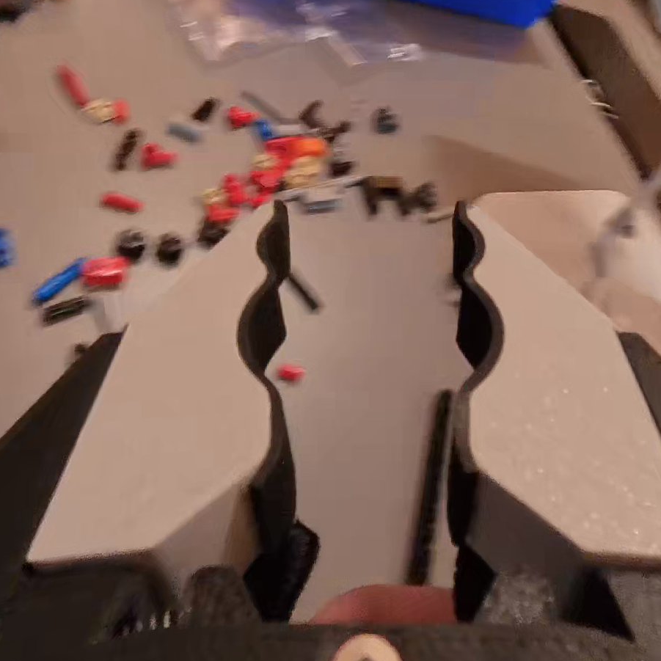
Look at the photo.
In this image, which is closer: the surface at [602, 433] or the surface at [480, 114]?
the surface at [602, 433]
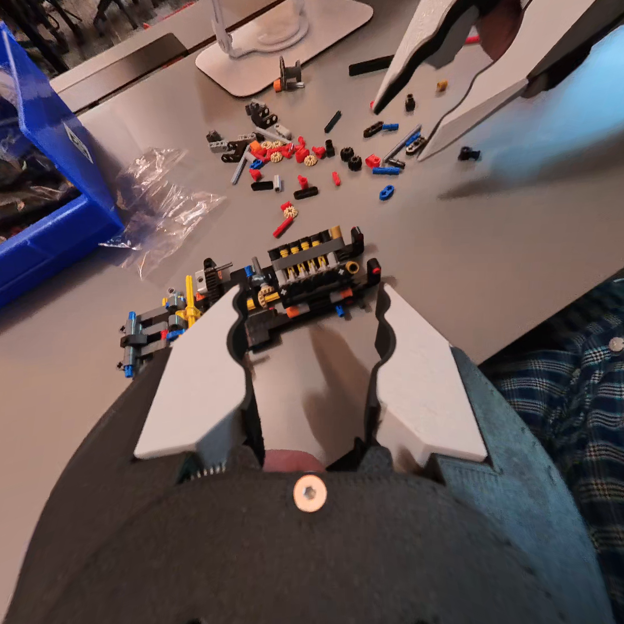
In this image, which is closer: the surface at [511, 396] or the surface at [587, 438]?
the surface at [587, 438]
